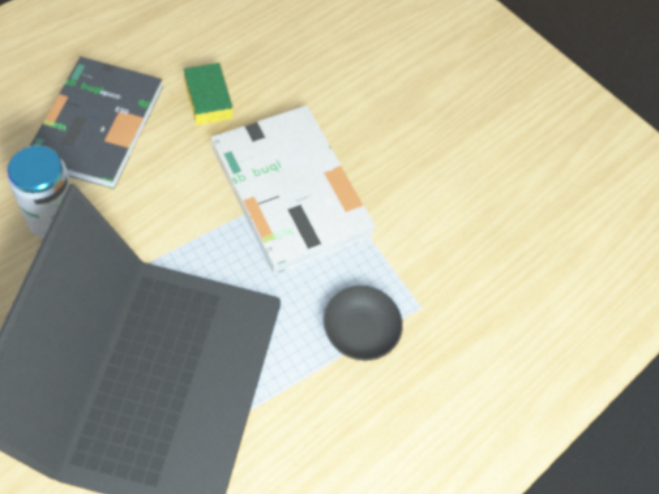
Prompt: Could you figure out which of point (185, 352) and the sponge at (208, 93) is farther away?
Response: sponge at (208, 93)

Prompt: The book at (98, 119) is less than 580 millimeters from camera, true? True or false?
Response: false

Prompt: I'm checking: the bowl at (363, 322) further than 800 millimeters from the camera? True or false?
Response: true

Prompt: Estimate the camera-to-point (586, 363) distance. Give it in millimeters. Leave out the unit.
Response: 1163

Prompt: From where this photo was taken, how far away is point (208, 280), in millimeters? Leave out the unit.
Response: 1148

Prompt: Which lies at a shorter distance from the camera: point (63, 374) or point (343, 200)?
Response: point (63, 374)

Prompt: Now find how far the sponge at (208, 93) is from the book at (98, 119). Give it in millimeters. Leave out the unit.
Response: 172

